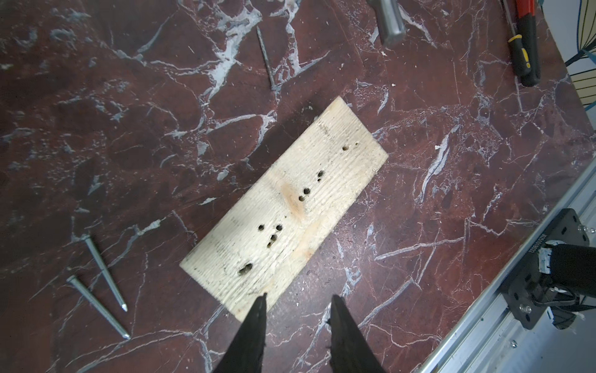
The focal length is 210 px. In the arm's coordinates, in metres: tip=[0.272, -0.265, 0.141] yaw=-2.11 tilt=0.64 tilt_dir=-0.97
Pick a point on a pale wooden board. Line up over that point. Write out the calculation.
Pale wooden board: pixel (232, 246)
Going straight down, the gripper lands at: (267, 259)
Offset right in the image ≈ -0.029 m
Offset up in the image ≈ 0.012 m
Image right, in the arm's axes = (cos(yaw), sin(yaw)) = (cos(-2.11), sin(-2.11)) = (-0.513, -0.858)
Image up, in the arm's axes = (-sin(yaw), cos(yaw)) = (0.858, -0.513)
Move = offset right * image right + offset up * image up = -0.029 * (-0.513, -0.858) + 0.012 * (0.858, -0.513) = (0.025, 0.019) m
Target = tip + move = (0.272, -0.265) + (0.025, 0.019) = (0.297, -0.246) m
Length of the move = sqrt(0.025^2 + 0.019^2) = 0.031 m
Lined up already (within 0.02 m)? 0.031 >= 0.02, so no
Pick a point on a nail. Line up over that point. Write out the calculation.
Nail: pixel (73, 280)
Going straight down, the gripper lands at: (267, 259)
Offset right in the image ≈ -0.153 m
Offset up in the image ≈ -0.013 m
Image right, in the arm's axes = (cos(yaw), sin(yaw)) = (cos(-2.11), sin(-2.11)) = (-0.513, -0.858)
Image up, in the arm's axes = (-sin(yaw), cos(yaw)) = (0.858, -0.513)
Move = offset right * image right + offset up * image up = -0.153 * (-0.513, -0.858) + (-0.013) * (0.858, -0.513) = (0.067, 0.138) m
Target = tip + move = (0.272, -0.265) + (0.067, 0.138) = (0.339, -0.127) m
Length of the move = sqrt(0.067^2 + 0.138^2) = 0.153 m
Lined up already (within 0.02 m)? 0.153 >= 0.02, so no
